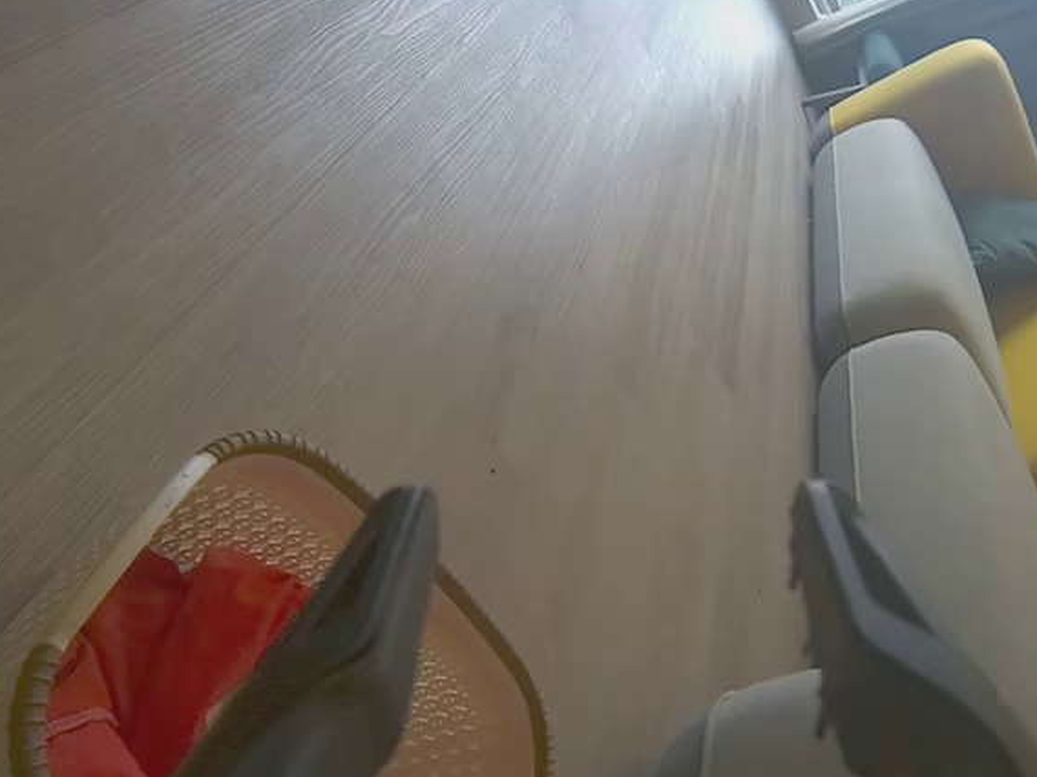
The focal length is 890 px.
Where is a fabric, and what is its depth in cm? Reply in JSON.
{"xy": [893, 285], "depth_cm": 203.3}
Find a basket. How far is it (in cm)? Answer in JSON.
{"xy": [260, 495], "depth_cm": 48.7}
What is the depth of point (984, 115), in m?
2.874
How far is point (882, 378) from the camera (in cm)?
180.7
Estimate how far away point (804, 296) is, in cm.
221.9
